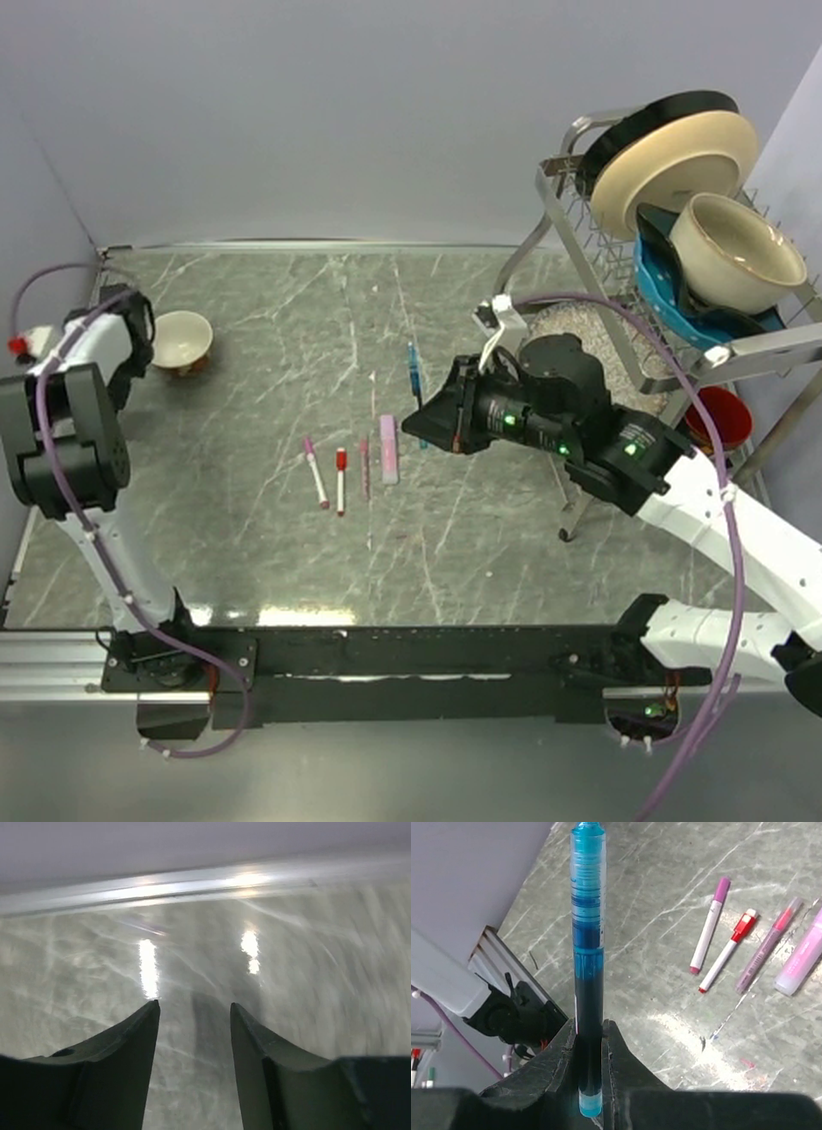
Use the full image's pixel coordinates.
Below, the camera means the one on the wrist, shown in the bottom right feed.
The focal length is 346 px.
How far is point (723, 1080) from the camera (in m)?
0.389
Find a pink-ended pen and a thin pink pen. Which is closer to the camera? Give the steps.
Pink-ended pen: at (708, 926), depth ≈ 42.3 cm
Thin pink pen: at (768, 945), depth ≈ 37.5 cm
Compare the depths: 37.5 < 42.3
Closer to the camera: thin pink pen
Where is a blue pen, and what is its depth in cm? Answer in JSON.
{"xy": [587, 908], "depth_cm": 9.8}
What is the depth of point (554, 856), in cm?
66.0
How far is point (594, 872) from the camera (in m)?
0.094
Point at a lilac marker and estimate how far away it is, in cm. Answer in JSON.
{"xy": [818, 941], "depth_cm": 34.0}
